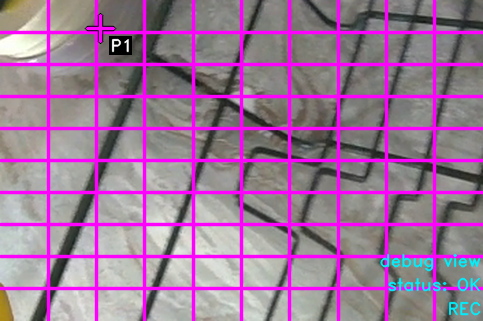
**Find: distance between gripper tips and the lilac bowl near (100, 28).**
26.8 cm

